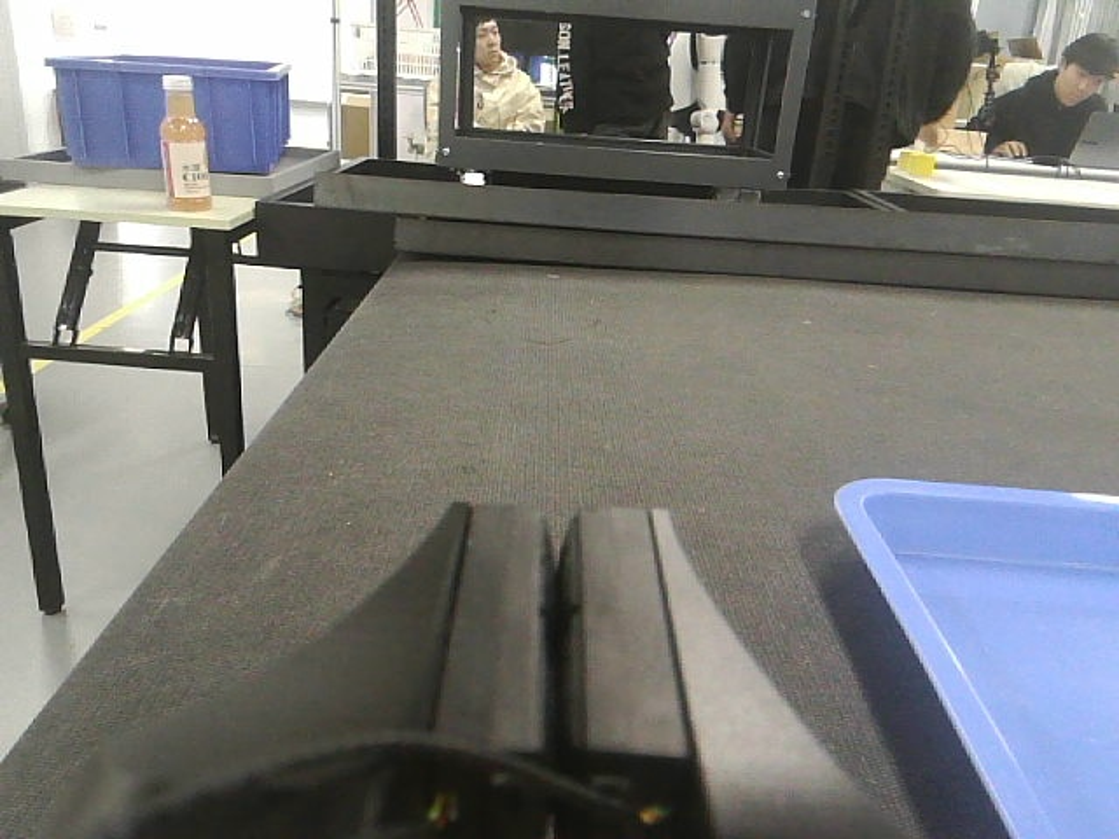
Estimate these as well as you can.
What is the maximum extent of the orange bottle? In cm, please. No need to be exact.
Answer: 19 cm
From the camera, how far is the deep blue bin? In cm, please. No need to be exact.
Answer: 131 cm
